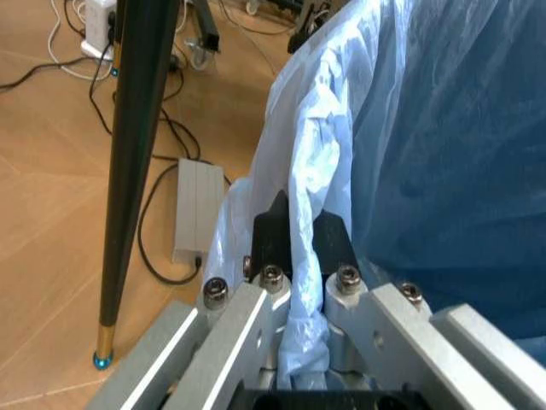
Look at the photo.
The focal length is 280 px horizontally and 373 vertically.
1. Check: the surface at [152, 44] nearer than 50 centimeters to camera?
Yep.
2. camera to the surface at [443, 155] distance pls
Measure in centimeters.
18.7 centimeters, roughly.
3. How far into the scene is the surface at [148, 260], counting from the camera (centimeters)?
About 64.3 centimeters from the camera.
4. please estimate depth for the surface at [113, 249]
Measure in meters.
Maybe 0.366 meters.
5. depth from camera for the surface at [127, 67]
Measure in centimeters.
Looks like 26.6 centimeters.
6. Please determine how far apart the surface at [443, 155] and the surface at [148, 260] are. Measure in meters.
Close to 0.622 meters.
